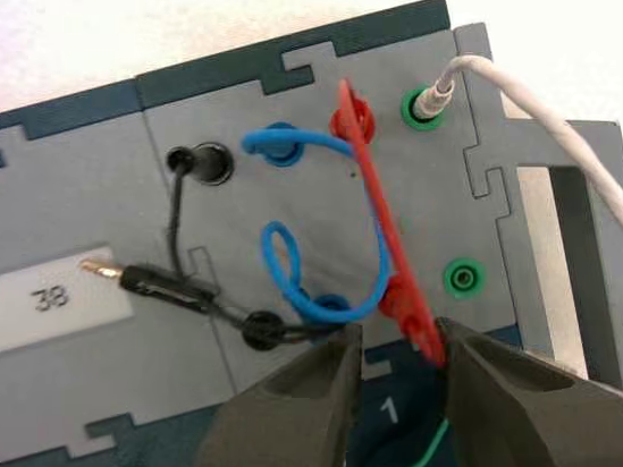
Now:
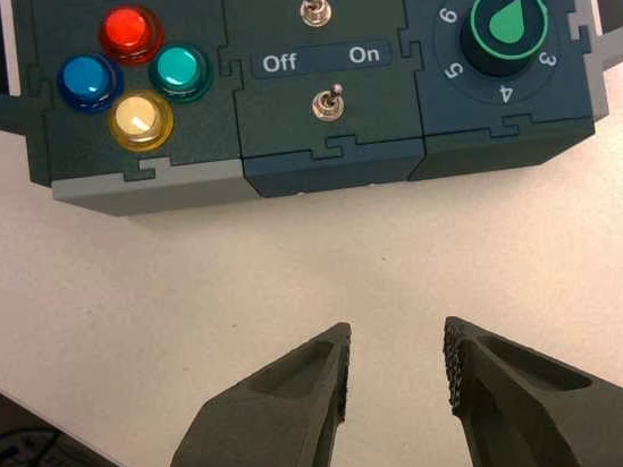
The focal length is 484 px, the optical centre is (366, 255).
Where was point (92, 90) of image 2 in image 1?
out of view
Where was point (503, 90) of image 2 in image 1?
out of view
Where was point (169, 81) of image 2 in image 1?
out of view
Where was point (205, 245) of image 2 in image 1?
out of view
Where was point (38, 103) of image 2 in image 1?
out of view
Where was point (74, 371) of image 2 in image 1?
out of view
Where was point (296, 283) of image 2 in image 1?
out of view
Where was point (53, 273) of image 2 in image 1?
out of view
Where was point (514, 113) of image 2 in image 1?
out of view
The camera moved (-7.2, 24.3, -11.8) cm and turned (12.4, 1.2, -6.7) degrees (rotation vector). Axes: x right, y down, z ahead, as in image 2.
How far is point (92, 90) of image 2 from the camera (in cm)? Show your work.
Same point in image 1: out of view, so can't triangulate
Depth by eye ≈ 24.7 cm
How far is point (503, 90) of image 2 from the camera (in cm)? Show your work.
Same point in image 1: out of view, so can't triangulate
Depth by eye ≈ 26.9 cm
